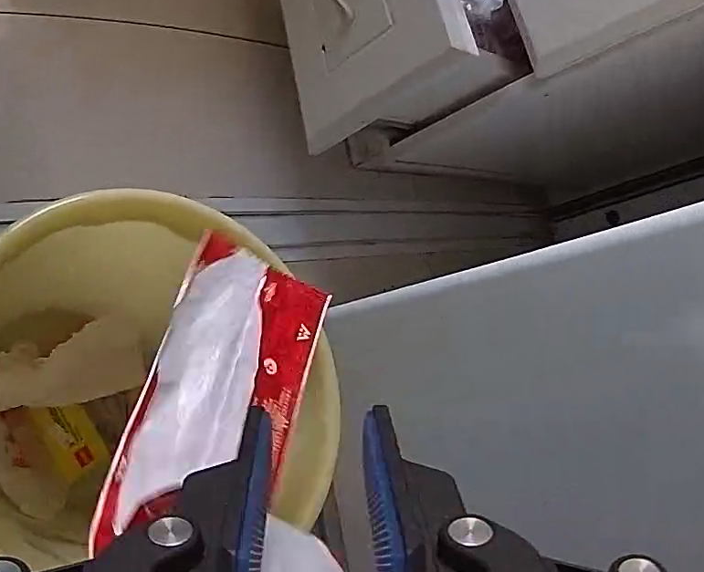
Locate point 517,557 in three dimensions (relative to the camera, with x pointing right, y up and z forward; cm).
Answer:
(2.5, -4.0, 7.3)

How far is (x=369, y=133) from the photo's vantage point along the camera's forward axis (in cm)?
65.9

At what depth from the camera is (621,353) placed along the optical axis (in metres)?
0.285

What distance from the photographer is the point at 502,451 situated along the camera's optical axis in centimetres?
35.7

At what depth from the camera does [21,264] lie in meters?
0.246

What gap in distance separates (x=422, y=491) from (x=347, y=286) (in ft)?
1.942

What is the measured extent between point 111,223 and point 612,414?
0.294 meters

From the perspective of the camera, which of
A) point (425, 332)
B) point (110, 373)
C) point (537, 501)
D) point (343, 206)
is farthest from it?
point (343, 206)

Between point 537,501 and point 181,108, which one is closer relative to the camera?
point 537,501

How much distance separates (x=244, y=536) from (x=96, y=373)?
1.269 feet

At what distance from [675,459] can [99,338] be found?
1.374ft

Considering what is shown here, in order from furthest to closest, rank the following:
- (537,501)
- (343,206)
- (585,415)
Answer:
(343,206) > (537,501) > (585,415)

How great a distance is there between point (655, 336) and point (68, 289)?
0.348 metres

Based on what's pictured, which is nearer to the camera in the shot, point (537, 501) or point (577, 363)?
point (577, 363)

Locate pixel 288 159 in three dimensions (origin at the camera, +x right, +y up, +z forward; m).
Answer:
(-0.074, 0.152, 0.658)

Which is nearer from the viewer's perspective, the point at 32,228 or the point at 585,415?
the point at 32,228

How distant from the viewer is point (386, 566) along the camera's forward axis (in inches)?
3.18

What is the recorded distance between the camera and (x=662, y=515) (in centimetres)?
26.7

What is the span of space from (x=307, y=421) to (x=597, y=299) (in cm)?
17.6

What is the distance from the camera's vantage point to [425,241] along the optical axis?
2.589ft

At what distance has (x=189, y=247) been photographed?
1.002ft

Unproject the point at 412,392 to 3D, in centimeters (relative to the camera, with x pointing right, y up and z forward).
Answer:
(4.5, -7.9, 41.1)

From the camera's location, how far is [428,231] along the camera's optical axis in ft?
2.610
